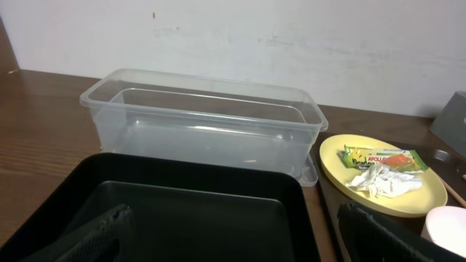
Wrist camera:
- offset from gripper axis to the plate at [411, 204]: 25.5 cm right and 17.1 cm down
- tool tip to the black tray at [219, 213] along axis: 14.5 cm
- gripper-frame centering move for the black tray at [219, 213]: 1.8 cm left and 14.6 cm down
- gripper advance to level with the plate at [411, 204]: 18.6 cm
